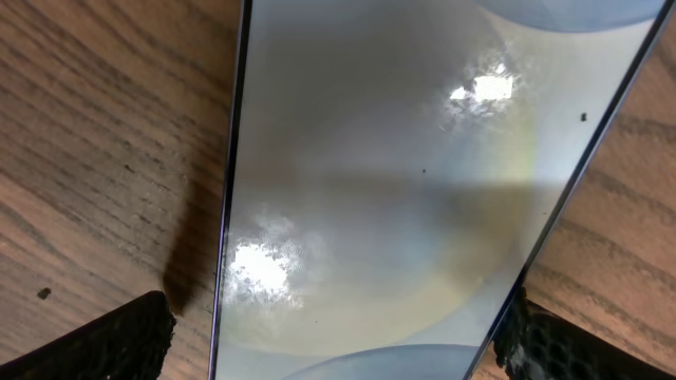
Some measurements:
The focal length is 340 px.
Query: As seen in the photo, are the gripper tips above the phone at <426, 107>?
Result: no
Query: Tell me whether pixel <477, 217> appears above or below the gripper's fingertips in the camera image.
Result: above
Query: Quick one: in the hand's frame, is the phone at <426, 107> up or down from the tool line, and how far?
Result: up by 5.5 cm
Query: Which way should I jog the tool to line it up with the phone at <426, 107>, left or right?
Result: right
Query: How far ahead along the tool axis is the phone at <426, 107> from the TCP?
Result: 0.6 cm
